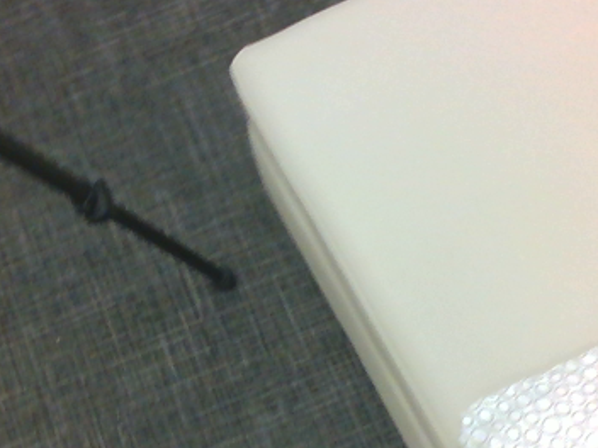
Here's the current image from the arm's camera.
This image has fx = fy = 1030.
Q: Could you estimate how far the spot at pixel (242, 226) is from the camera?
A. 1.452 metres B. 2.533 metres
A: A. 1.452 metres
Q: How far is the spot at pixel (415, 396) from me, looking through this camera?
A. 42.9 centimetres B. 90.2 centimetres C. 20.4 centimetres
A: B. 90.2 centimetres
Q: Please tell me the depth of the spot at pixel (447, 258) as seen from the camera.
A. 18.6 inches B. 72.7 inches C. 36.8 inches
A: C. 36.8 inches
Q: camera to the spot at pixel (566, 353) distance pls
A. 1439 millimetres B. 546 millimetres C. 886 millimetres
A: C. 886 millimetres
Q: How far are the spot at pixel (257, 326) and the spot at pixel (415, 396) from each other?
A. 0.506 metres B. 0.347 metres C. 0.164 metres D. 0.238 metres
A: A. 0.506 metres
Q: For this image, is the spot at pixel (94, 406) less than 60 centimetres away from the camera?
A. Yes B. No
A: B. No
